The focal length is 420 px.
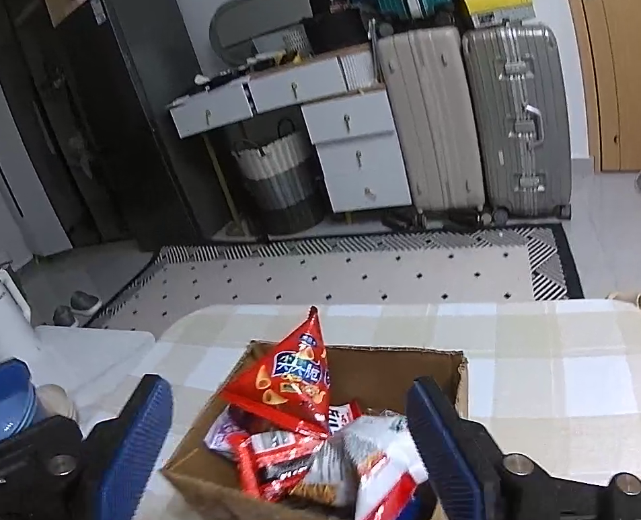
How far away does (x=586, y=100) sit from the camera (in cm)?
166.9

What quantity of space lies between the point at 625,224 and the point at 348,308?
1517mm

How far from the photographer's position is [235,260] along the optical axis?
6.606ft

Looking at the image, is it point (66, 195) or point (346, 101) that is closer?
point (346, 101)

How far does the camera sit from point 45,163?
8.271ft

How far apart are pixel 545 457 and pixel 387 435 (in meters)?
0.19

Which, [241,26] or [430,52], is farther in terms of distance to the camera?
[241,26]

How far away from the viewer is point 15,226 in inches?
116.43

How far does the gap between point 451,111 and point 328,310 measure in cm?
120.6

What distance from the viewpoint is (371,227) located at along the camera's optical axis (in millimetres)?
1947

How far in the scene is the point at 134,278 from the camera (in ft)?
7.13

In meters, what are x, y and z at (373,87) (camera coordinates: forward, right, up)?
(1.558, 0.222, 0.695)

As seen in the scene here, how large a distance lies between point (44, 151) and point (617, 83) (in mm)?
3624

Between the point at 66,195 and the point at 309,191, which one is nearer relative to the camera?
the point at 309,191

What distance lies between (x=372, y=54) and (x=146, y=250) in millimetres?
1829

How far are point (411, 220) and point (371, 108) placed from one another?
537 mm

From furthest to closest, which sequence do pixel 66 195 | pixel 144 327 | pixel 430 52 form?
pixel 66 195 > pixel 144 327 > pixel 430 52

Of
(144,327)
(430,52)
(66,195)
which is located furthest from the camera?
(66,195)

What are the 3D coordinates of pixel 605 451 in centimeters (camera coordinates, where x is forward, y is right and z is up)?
(28.6, 27.0, -17.2)

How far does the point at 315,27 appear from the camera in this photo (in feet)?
5.11

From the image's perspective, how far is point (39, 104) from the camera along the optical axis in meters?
2.24

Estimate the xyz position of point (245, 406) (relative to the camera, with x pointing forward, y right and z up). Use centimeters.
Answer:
(31.2, -5.9, -11.7)

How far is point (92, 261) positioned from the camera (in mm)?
2628
